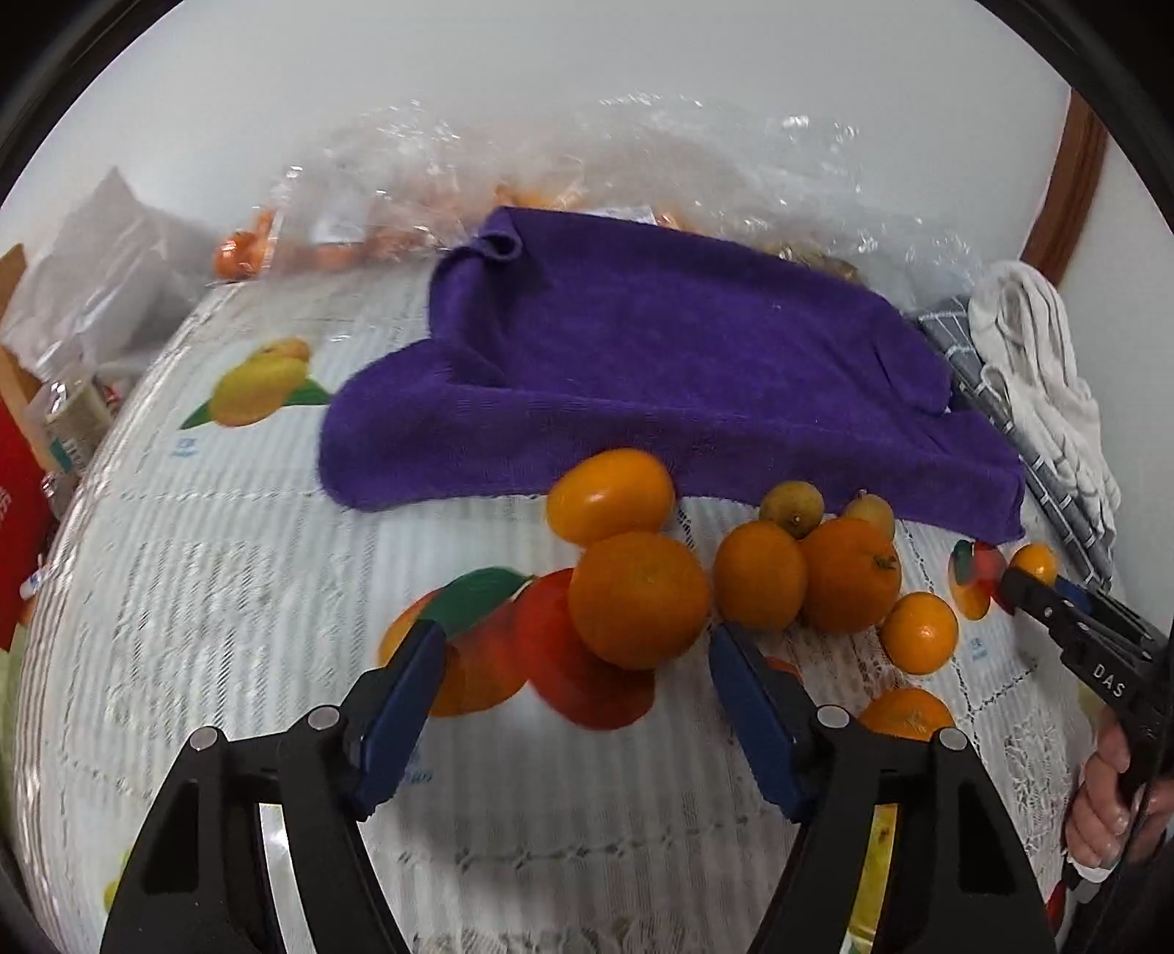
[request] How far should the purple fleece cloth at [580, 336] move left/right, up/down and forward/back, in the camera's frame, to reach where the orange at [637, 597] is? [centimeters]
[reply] right by 1.4 centimeters, then down by 11.0 centimeters, then back by 10.2 centimeters
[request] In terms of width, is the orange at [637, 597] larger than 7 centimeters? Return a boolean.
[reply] false
